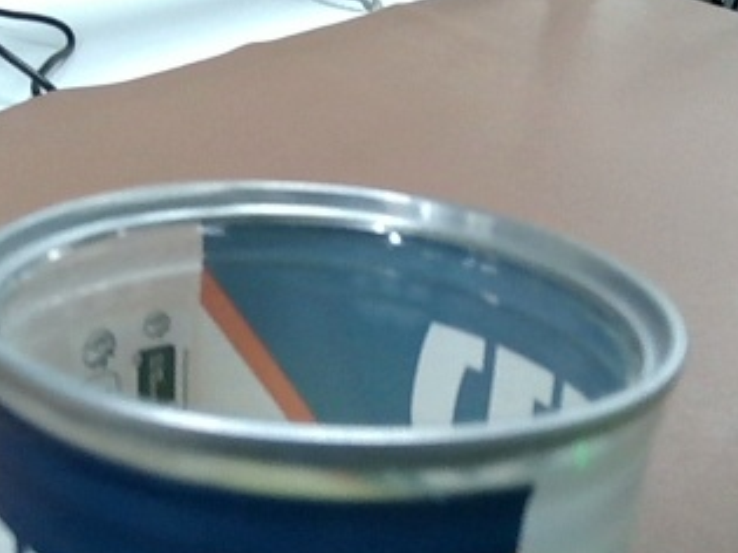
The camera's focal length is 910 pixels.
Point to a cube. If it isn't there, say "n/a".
n/a

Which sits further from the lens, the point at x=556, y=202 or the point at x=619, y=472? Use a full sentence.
Comparing the point at x=619, y=472 with the point at x=556, y=202, the object at greater depth is the point at x=556, y=202.

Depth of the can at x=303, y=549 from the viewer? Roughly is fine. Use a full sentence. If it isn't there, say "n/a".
The camera sees the can at x=303, y=549 at a depth of 4 inches.

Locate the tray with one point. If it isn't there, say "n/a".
n/a

